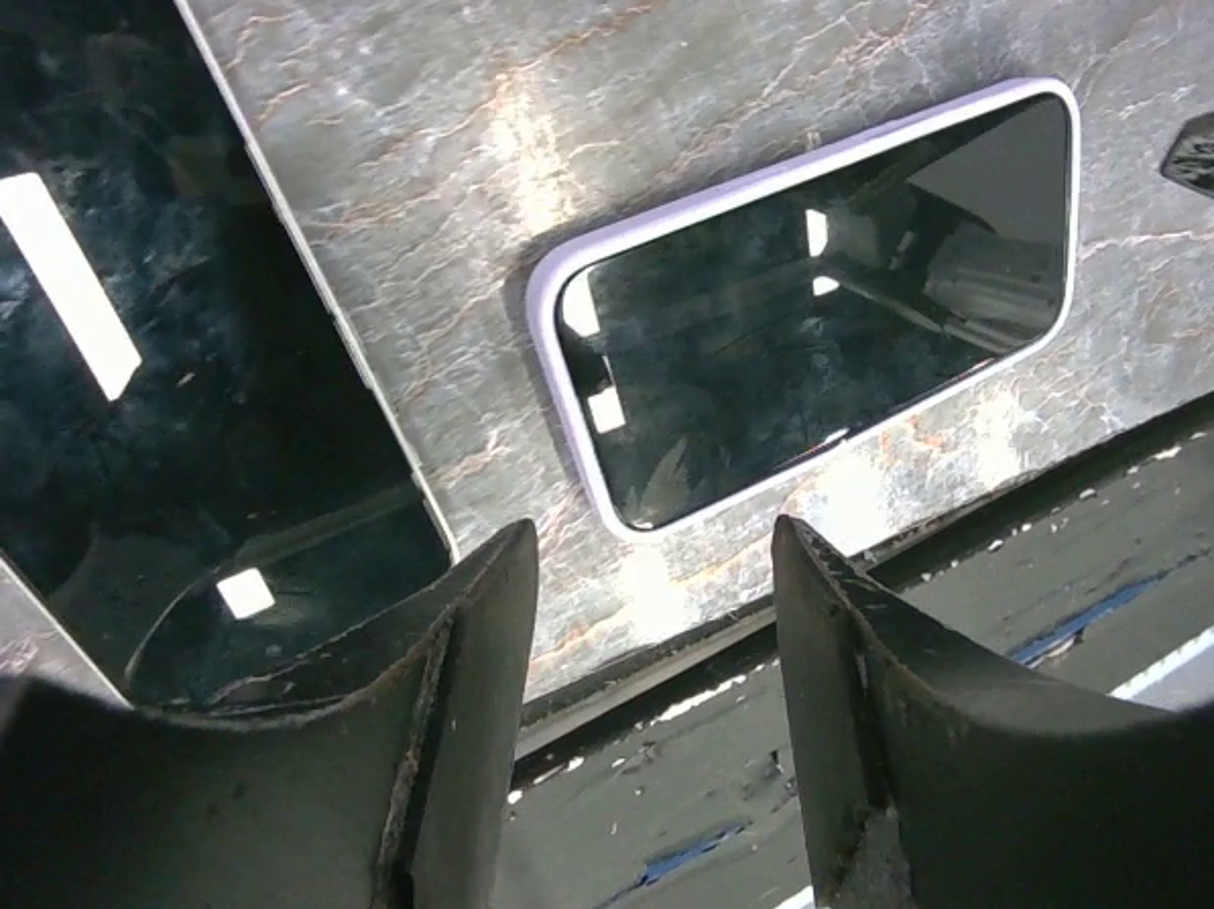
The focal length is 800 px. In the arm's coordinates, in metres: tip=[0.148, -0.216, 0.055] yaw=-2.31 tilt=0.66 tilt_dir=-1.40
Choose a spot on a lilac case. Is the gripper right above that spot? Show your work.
Lilac case: at (625, 234)
Going straight down, the gripper lands at: (582, 467)
Offset right in the image ≈ 0.012 m
Offset up in the image ≈ 0.051 m
Image right, in the arm's axes = (cos(yaw), sin(yaw)) = (cos(-2.31), sin(-2.31)) = (-0.674, -0.739)
Image up, in the arm's axes = (-sin(yaw), cos(yaw)) = (0.739, -0.674)
Move = offset right × image right + offset up × image up = 0.012 × (-0.674, -0.739) + 0.051 × (0.739, -0.674) = (0.030, -0.043) m
Target = tip + move = (0.148, -0.216) + (0.030, -0.043) = (0.178, -0.259) m
Distance to move = √(0.030² + (-0.043)²) = 0.052 m
Lined up (within 0.02 m)? 0.052 ≥ 0.02, so no
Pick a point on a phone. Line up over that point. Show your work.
Phone: at (729, 334)
Going straight down, the gripper lands at: (582, 467)
Offset right in the image ≈ 0.037 m
Offset up in the image ≈ 0.027 m
Image right, in the arm's axes = (cos(yaw), sin(yaw)) = (cos(-2.31), sin(-2.31)) = (-0.674, -0.739)
Image up, in the arm's axes = (-sin(yaw), cos(yaw)) = (0.739, -0.674)
Move = offset right × image right + offset up × image up = 0.037 × (-0.674, -0.739) + 0.027 × (0.739, -0.674) = (-0.005, -0.046) m
Target = tip + move = (0.148, -0.216) + (-0.005, -0.046) = (0.143, -0.262) m
Distance to move = √((-0.005)² + (-0.046)²) = 0.046 m
Lined up before moving (within 0.02 m)? 0.046 ≥ 0.02, so no
